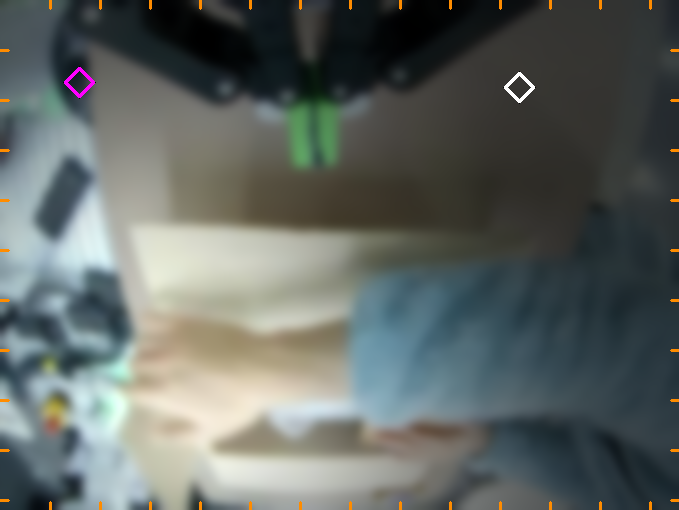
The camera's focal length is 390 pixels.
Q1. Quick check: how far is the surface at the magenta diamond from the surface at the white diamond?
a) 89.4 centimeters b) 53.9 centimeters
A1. b

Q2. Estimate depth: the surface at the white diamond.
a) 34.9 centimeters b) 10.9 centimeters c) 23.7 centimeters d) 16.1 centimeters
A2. a

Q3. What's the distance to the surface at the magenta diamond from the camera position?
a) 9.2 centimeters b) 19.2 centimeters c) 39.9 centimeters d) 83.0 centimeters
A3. c

